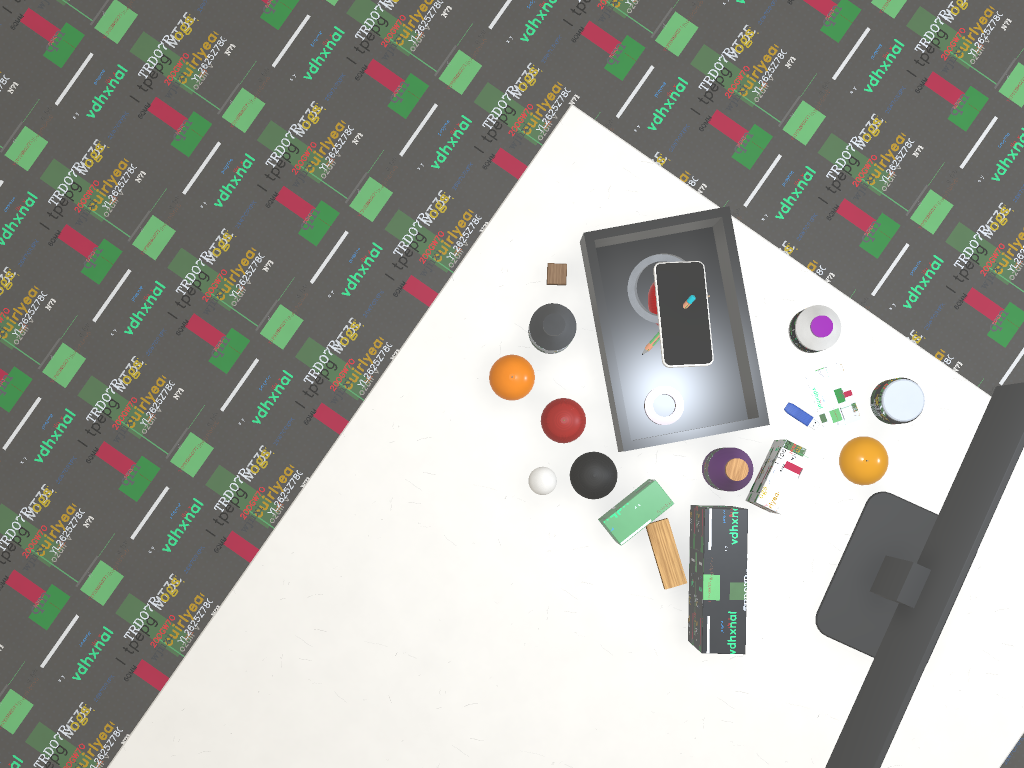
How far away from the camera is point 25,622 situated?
4810 mm

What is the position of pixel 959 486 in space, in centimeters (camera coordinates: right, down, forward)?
(59.8, 13.7, 390.7)

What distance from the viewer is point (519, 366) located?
404.9 cm

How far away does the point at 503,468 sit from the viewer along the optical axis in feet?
13.452

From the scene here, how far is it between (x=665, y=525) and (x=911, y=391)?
388mm

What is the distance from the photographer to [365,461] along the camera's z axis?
4.099 metres

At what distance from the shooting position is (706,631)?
12.559 feet

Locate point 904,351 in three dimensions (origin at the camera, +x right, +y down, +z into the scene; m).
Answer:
(0.552, -0.046, 4.109)

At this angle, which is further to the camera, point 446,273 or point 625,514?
point 446,273

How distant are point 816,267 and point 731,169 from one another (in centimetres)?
21.5

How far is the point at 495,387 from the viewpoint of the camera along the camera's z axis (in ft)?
13.308

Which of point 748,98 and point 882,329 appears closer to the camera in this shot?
point 882,329

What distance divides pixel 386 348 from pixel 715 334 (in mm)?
874

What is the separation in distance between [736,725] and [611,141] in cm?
83.8

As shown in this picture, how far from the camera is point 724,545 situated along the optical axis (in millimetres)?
3831

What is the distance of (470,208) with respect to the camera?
4.833m

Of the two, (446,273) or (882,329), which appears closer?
(882,329)

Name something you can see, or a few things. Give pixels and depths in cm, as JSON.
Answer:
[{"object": "bottle", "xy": [552, 328], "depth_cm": 390.2}, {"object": "block", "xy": [556, 274], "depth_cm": 408.2}]
